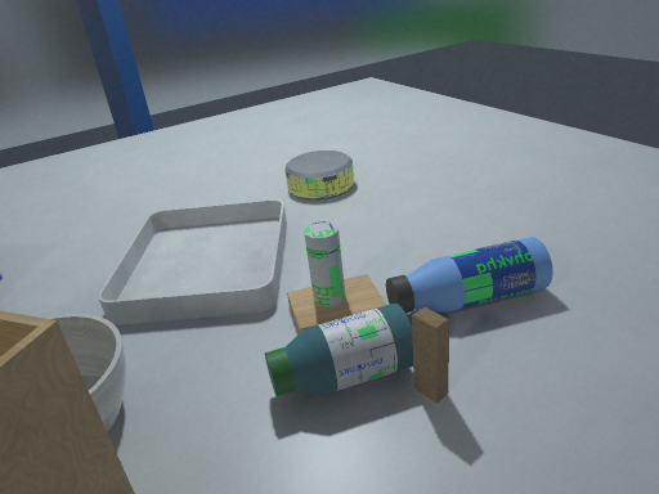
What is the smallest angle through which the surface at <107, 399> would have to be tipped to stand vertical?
Approximately 13 degrees
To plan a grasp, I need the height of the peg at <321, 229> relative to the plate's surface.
Approximately 6 cm
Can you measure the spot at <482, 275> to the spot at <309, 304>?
Approximately 14 cm
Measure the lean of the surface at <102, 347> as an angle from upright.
Approximately 16 degrees
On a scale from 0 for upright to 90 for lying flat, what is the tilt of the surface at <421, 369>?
Approximately 0 degrees
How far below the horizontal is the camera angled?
Approximately 30 degrees
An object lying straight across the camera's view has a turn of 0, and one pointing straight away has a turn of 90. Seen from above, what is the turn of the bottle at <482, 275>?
Approximately 14 degrees
